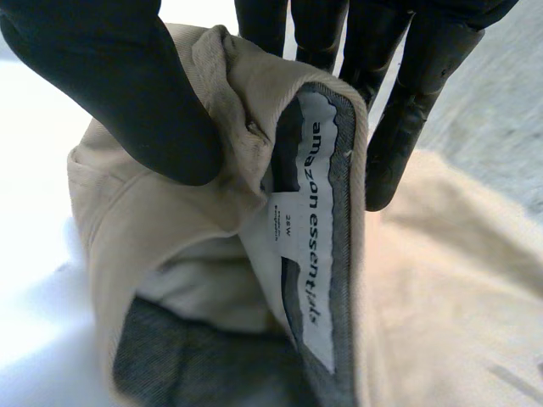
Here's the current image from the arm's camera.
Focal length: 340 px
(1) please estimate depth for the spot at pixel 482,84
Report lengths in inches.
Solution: 23.8 inches.
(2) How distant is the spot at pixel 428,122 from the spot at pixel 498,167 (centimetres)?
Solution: 15.1 centimetres.
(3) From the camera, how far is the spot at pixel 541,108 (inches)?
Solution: 22.1 inches.
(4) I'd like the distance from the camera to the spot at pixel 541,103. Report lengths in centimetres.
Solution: 56.1 centimetres.
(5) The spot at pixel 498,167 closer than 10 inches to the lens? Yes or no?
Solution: No.
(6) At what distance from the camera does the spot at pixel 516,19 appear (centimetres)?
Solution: 56.6 centimetres.
